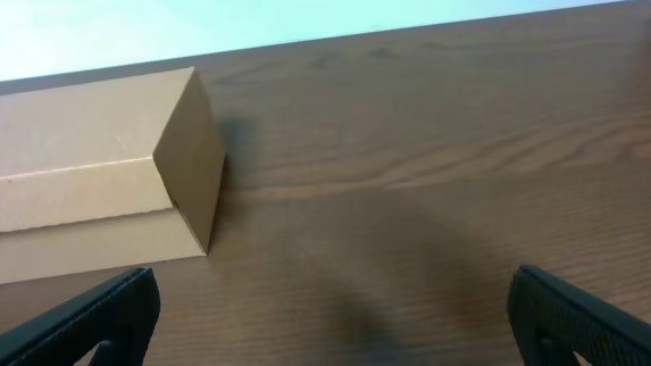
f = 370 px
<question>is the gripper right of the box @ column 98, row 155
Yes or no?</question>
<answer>Yes</answer>
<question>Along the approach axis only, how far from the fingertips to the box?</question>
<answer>5.5 inches</answer>
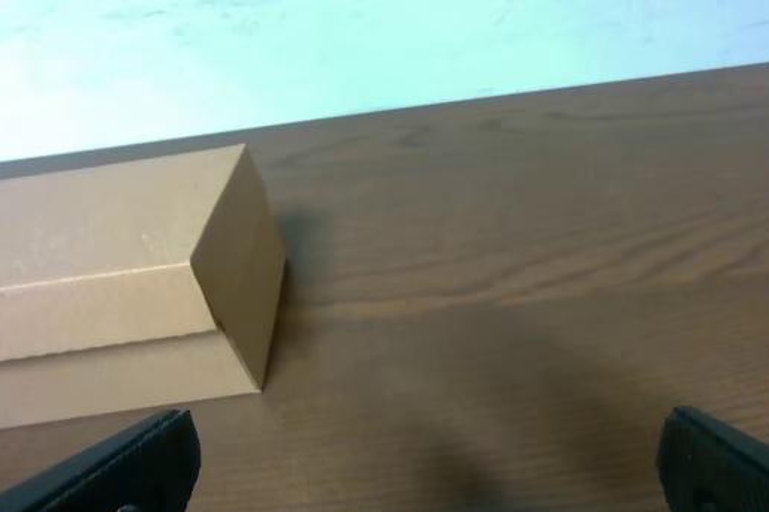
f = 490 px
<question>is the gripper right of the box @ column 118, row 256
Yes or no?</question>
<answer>Yes</answer>
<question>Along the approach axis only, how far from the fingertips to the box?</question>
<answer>5.6 inches</answer>
